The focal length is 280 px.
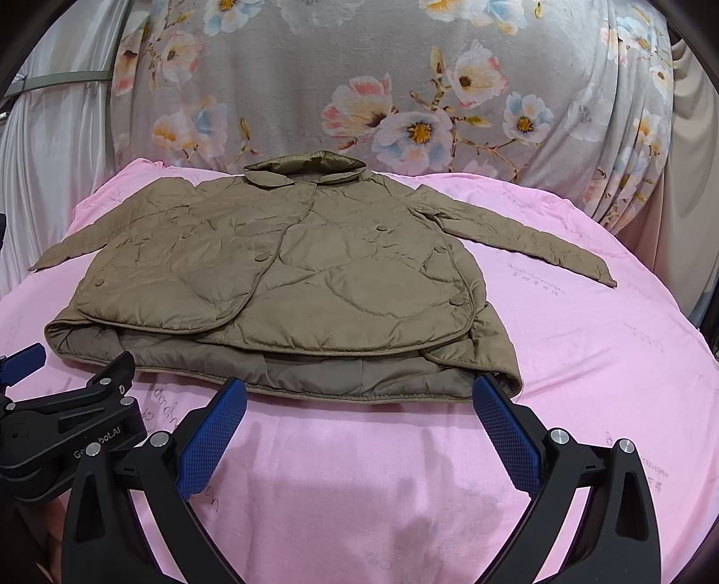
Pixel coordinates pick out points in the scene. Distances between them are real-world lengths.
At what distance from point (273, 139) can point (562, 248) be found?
2.349ft

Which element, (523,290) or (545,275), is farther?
(545,275)

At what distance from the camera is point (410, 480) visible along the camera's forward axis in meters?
0.140

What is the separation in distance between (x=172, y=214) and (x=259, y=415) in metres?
0.427

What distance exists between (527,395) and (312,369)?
0.166m

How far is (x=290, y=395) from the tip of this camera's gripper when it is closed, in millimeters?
66

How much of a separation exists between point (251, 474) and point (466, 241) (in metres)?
0.411

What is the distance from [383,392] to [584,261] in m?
0.480

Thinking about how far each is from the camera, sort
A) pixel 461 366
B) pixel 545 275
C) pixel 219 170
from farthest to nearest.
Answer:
pixel 219 170, pixel 545 275, pixel 461 366

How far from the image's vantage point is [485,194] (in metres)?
0.647

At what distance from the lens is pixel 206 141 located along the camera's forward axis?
59.6cm

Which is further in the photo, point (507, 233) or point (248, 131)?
point (248, 131)

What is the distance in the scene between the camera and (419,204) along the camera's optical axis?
1.607 feet

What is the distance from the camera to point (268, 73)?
1.578ft

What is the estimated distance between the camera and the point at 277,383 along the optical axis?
0.555ft

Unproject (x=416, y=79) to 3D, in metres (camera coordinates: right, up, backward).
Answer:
(0.131, 0.533, -0.504)

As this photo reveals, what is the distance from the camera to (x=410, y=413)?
7.07 inches

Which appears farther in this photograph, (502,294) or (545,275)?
(545,275)

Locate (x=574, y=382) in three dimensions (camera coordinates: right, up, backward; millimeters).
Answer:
(192, -72, -190)

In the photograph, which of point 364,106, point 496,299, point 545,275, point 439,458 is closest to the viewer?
point 439,458

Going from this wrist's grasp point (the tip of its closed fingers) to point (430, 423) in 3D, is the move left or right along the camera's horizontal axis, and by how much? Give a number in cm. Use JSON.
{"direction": "right", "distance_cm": 4.6}

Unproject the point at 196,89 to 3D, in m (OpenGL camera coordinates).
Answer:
(-0.436, 0.560, -0.478)

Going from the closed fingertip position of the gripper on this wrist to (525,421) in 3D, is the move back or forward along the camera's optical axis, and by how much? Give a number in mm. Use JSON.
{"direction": "back", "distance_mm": 53}

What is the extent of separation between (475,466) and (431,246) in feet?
0.775

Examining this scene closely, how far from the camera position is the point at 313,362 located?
0.589ft

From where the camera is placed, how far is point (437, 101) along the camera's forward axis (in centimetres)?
54.4

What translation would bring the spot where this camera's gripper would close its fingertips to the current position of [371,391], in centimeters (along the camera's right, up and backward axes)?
(0.5, -2.0, -4.2)
